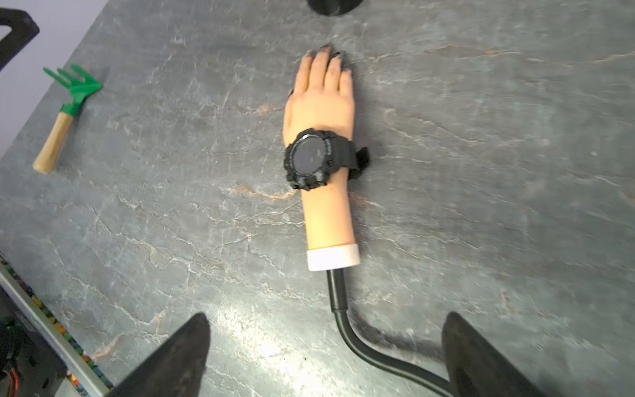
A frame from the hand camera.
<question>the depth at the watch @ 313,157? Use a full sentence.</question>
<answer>The distance between the camera and the watch @ 313,157 comes out to 23.8 cm.</answer>
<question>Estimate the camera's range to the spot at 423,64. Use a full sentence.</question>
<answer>From where the picture was taken, the spot at 423,64 is about 29.2 cm away.</answer>
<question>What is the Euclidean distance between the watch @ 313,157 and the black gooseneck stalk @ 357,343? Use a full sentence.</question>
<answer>The watch @ 313,157 and the black gooseneck stalk @ 357,343 are 15.6 cm apart.</answer>
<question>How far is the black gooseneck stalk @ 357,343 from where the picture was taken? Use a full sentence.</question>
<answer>The black gooseneck stalk @ 357,343 has a depth from the camera of 23.9 cm.</answer>
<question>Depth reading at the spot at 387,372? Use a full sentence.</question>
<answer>The spot at 387,372 is at a depth of 24.7 cm.</answer>
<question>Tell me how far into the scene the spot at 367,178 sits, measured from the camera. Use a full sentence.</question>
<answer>From the viewpoint of this photo, the spot at 367,178 is 28.4 cm away.</answer>
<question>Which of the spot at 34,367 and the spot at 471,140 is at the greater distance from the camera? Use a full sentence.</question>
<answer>For the spot at 34,367 versus the spot at 471,140, the deeper object is the spot at 34,367.</answer>
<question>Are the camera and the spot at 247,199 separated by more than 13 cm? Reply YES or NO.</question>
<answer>YES</answer>
